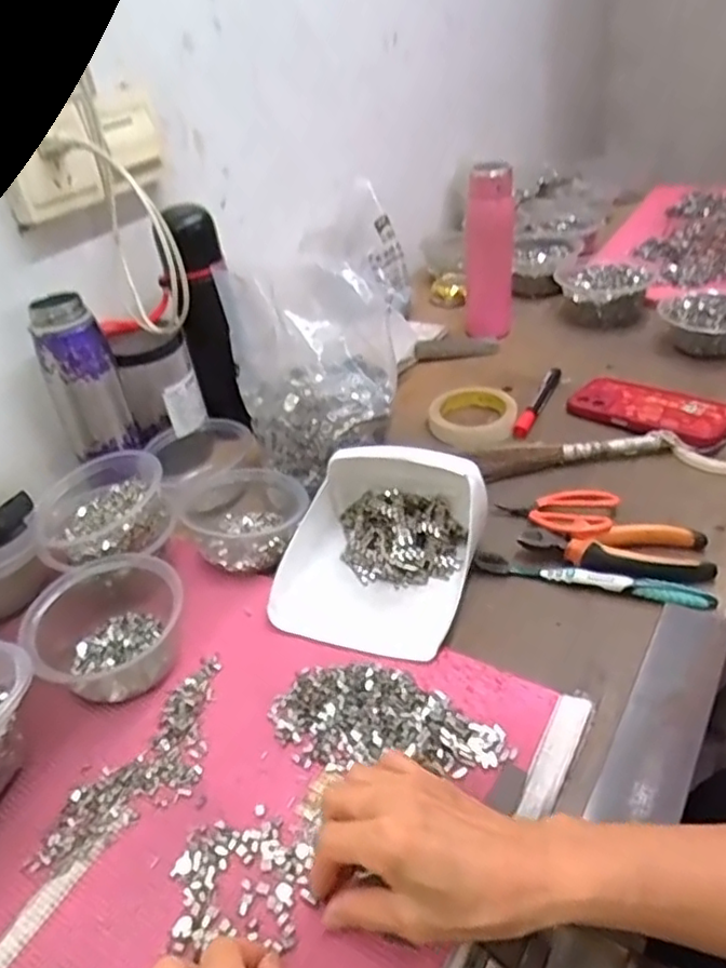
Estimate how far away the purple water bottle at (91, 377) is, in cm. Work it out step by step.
Opposite edges: (54, 293), (106, 453)
Actual size ≈ 16.4 cm
Size in pixels = √((106 - 54)² + (453 - 293)²) = 168 px
Focal length ≈ 670 px
Distance = focal length · actual size / size in pixels = 670 · 16.4 / 168 = 65.4 cm
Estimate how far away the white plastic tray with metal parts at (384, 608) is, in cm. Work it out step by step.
Opposite edges: (416, 447), (350, 650)
Actual size ≈ 17.9 cm
Size in pixels = √((416 - 350)² + (650 - 447)²) = 213 px
Distance = focal length · actual size / size in pixels = 670 · 17.9 / 213 = 56.3 cm
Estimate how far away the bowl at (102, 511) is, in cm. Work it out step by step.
Opposite edges: (32, 522), (166, 497)
Actual size ≈ 11.7 cm
Size in pixels = √((166 - 32)² + (522 - 497)²) = 136 px
Distance = focal length · actual size / size in pixels = 670 · 11.7 / 136 = 57.6 cm
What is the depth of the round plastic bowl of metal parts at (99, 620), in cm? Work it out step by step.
Opposite edges: (19, 629), (180, 629)
Actual size ≈ 12.5 cm
Size in pixels = 180 - 19 = 161 px
Distance = focal length · actual size / size in pixels = 670 · 12.5 / 161 = 52.0 cm
